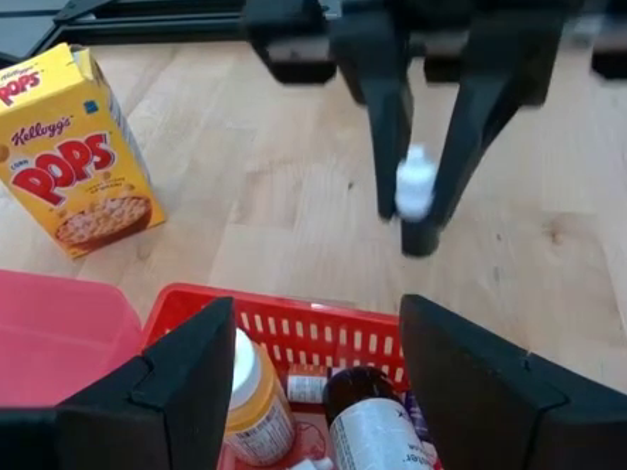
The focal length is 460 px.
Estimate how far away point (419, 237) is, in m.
0.182
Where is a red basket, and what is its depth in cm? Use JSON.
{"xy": [312, 333], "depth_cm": 21.6}
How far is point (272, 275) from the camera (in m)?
0.289
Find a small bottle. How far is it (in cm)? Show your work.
Position in the image: (380, 453)
Opposite edges: (335, 450), (407, 416)
Size in the image = √((407 - 335)² + (450 - 416)²) = 80 px
Physical size ≈ 3.2 cm
Depth = focal length · physical size / size in the image = 460 · 3.2 / 80 = 18.4 cm
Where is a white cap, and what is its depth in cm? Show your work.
Position in the image: (415, 177)
Opposite edges: (410, 219), (419, 146)
Size in the image = √((419 - 410)² + (219 - 146)²) = 74 px
Physical size ≈ 2.8 cm
Depth = focal length · physical size / size in the image = 460 · 2.8 / 74 = 17.4 cm
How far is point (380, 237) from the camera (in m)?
0.294
